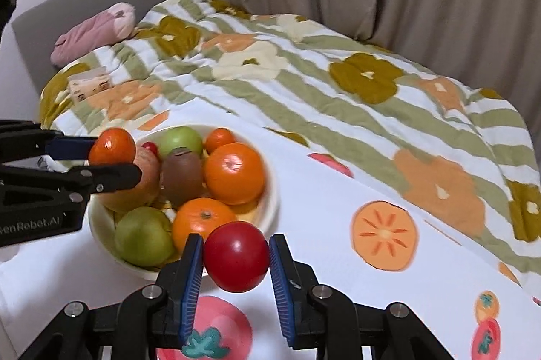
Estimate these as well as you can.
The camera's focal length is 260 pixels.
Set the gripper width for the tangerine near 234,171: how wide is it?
5.7 cm
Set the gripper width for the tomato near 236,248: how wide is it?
2.9 cm
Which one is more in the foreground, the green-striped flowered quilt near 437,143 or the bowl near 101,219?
the bowl
